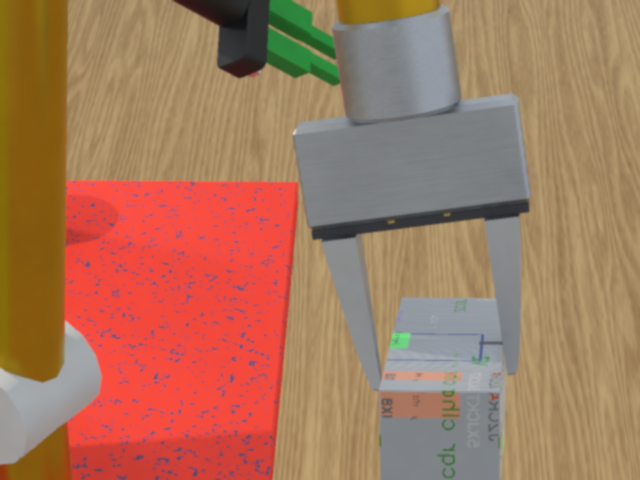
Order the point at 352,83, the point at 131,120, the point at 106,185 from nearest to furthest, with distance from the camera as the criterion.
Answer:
the point at 352,83 → the point at 106,185 → the point at 131,120

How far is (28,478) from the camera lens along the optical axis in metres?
1.497

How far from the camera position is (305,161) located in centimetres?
121.6

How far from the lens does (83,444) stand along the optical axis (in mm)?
1735

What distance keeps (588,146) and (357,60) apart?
9.811 ft

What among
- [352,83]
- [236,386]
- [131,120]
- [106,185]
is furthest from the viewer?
[131,120]

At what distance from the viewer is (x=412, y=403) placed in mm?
1155

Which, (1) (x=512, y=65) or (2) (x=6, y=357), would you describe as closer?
(2) (x=6, y=357)

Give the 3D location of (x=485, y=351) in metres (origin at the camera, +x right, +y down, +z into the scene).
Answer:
(0.100, 0.067, 1.224)

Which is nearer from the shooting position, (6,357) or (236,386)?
(6,357)

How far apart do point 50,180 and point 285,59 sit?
1.630ft

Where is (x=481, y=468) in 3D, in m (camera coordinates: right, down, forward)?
(0.093, 0.131, 1.161)

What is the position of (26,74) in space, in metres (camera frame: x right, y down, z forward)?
(-0.190, -0.107, 1.310)

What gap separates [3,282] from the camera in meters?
1.403

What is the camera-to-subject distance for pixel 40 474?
1499 millimetres

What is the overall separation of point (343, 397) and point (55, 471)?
1888mm

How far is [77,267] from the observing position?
198.4 cm

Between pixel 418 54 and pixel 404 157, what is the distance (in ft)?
0.225

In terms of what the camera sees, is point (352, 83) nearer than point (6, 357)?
Yes

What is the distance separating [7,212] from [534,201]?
2.639m

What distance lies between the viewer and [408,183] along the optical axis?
1212mm

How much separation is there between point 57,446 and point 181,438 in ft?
0.835

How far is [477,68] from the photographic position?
4.439 meters
